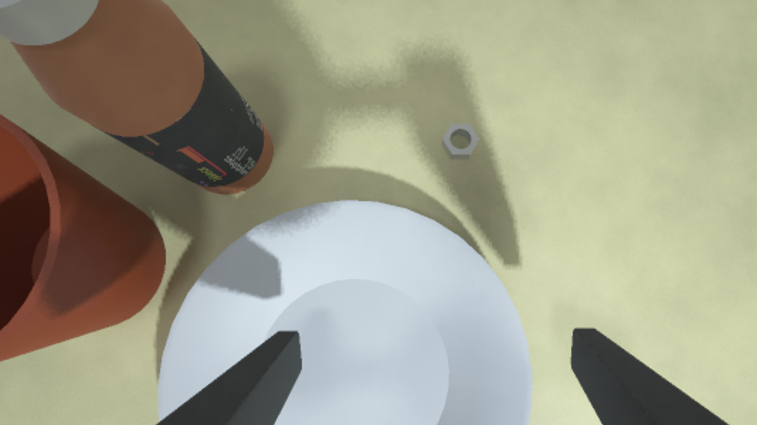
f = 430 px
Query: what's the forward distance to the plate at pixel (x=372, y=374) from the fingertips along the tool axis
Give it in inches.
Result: About 1.1 inches along the axis.
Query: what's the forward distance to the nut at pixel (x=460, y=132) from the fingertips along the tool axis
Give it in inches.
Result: About 3.0 inches along the axis.
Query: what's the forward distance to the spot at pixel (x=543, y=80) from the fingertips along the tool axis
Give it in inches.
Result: About 3.7 inches along the axis.
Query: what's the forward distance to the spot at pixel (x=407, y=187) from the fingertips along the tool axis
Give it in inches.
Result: About 2.7 inches along the axis.
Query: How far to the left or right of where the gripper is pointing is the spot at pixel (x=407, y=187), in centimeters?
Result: Close to 1.4 centimeters to the left.
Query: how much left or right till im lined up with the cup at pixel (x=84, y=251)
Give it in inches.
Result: Approximately 4.6 inches to the left.
